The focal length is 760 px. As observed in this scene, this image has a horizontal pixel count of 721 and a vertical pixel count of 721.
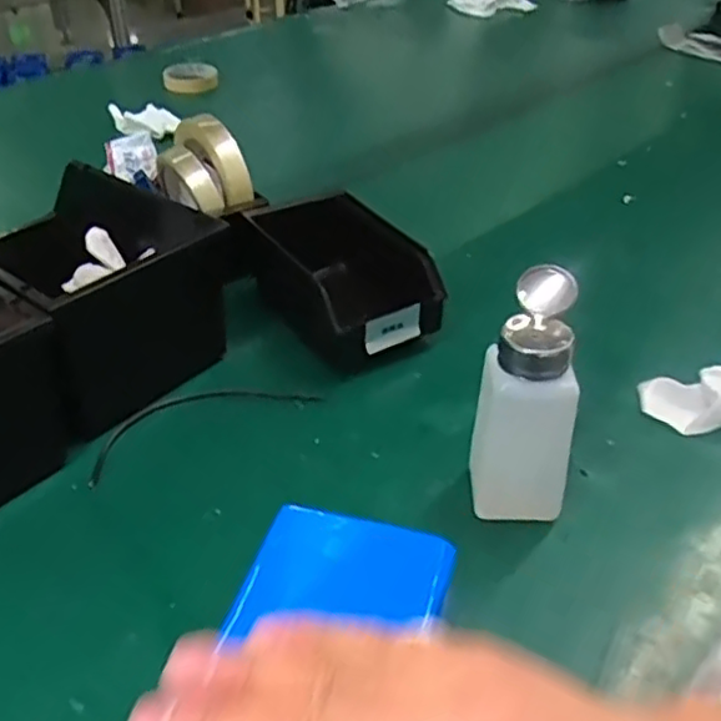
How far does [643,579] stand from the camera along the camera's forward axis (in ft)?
1.48

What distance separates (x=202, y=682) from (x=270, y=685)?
0.067 feet

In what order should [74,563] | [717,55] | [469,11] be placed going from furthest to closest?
[469,11] > [717,55] > [74,563]

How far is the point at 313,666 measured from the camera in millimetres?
227

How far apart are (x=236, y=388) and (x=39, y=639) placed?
9.06 inches

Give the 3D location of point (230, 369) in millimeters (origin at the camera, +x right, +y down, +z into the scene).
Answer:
(-102, 7, 594)

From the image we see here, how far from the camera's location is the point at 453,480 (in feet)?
1.65

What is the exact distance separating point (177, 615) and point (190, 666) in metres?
0.20

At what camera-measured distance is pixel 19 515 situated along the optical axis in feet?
1.56

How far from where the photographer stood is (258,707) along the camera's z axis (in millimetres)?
217

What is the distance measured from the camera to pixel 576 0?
3.866 ft

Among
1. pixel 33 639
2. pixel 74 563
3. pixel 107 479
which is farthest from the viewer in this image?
pixel 107 479

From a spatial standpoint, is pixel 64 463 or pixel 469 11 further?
pixel 469 11

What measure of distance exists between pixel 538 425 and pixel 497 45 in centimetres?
98.8

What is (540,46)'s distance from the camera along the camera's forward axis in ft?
4.00

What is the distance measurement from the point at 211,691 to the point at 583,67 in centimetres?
120.3

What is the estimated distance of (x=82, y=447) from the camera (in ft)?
1.70

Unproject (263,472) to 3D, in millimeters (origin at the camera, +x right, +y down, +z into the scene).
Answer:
(-64, 74, 499)

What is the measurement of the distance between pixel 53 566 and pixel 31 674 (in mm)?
70

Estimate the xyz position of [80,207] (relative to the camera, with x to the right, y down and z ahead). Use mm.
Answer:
(-238, -130, 641)

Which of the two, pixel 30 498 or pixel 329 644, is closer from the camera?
pixel 329 644

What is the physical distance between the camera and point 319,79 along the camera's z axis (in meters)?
1.34

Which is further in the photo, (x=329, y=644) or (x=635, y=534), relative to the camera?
(x=635, y=534)
